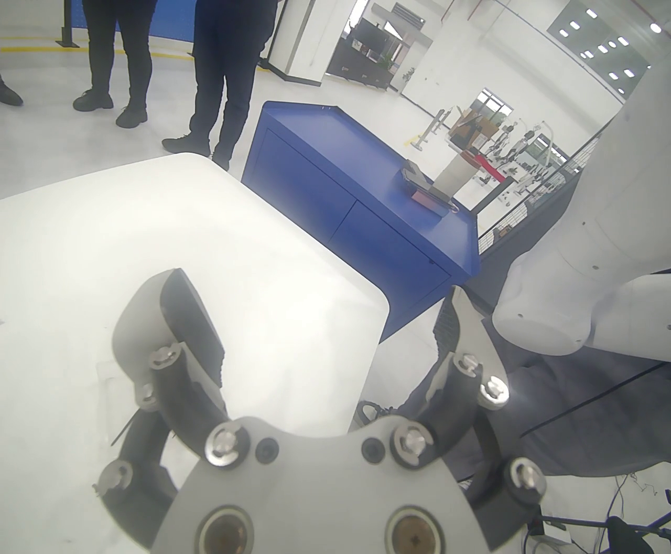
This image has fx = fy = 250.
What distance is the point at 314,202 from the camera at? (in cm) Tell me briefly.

Somewhere near 63.9 cm.

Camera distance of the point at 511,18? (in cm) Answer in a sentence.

I'd estimate 415.8 cm.

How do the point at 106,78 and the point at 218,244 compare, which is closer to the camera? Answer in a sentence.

The point at 218,244 is closest.

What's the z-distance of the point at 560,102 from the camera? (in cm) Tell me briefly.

About 433.1 cm.

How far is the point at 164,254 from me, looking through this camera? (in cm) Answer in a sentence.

That's 39.6 cm.

